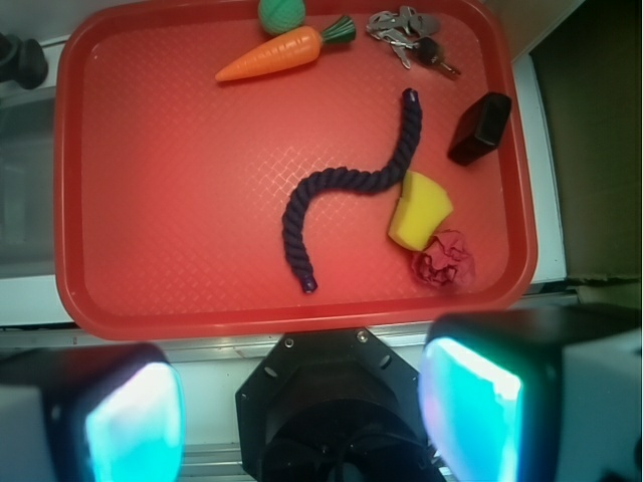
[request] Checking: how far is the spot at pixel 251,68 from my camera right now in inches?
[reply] ~11.4 in
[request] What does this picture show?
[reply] A red tray seen from above holds a dark twisted rope, a carrot, a bunch of keys, a green ball, a yellow spongy piece, a black block-like item and crumpled pinkish-red material, with gripper parts at the bottom edge.
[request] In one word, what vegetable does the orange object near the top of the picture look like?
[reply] Carrot
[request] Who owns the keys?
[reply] Can't tell from the photo.
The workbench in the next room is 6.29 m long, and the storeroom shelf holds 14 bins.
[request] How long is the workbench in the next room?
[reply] The workbench in the next room is 6.29 m long.
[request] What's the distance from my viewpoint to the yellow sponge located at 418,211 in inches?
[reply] ~10.9 in
